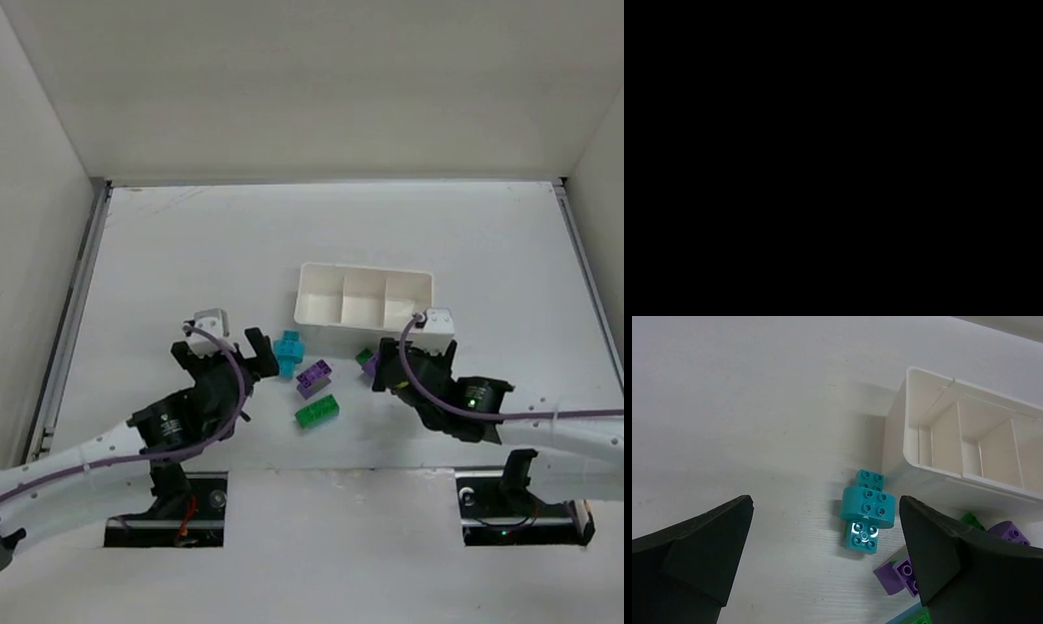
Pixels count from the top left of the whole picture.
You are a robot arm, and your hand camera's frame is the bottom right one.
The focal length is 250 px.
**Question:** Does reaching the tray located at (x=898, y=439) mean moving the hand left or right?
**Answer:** right

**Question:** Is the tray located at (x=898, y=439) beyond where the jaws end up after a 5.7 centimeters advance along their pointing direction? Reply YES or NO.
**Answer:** YES

